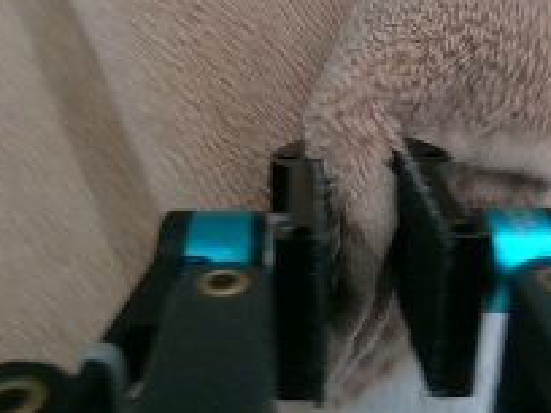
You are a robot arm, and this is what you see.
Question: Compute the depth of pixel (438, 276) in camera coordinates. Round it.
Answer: 8 cm.

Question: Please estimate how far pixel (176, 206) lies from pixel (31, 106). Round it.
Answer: 7 cm.

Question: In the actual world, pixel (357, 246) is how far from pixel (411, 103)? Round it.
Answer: 3 cm.

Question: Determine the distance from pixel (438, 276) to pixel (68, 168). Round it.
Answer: 11 cm.

